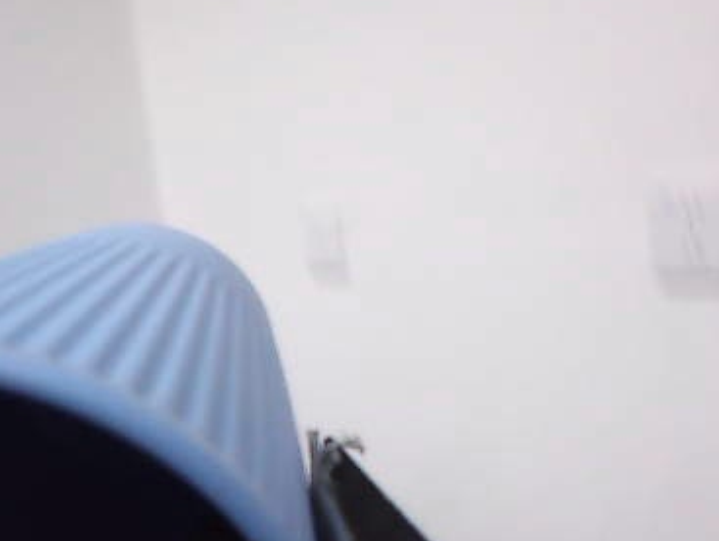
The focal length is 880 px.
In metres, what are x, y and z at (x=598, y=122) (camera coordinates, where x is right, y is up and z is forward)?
(0.230, 0.143, 0.873)

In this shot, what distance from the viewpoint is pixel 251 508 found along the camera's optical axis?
83 mm

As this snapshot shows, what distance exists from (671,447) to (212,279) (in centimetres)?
82.3

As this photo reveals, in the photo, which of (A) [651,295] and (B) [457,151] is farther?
(B) [457,151]

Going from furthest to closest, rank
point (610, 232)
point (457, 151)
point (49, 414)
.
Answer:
point (457, 151) → point (610, 232) → point (49, 414)

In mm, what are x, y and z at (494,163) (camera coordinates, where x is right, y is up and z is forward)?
(141, 112, 936)

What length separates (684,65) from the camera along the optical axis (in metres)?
0.819

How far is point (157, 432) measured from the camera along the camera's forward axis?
82 mm

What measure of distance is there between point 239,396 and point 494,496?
94.0cm

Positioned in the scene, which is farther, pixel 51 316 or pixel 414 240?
pixel 414 240

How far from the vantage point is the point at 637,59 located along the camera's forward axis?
841 millimetres

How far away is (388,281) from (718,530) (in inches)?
16.51

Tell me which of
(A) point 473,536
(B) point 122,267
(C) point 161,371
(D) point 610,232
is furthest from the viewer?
(A) point 473,536

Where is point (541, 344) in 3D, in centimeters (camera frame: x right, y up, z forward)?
(19.2, -7.8, 94.4)

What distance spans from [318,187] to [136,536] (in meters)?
0.885

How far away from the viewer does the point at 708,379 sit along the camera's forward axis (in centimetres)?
85.4

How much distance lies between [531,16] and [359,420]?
1.627ft

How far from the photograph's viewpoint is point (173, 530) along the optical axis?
0.551 feet

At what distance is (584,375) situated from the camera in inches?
36.38

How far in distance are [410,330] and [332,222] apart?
6.16 inches

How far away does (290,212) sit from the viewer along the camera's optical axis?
1.060 m

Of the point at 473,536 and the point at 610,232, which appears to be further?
the point at 473,536

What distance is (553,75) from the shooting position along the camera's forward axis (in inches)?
35.01
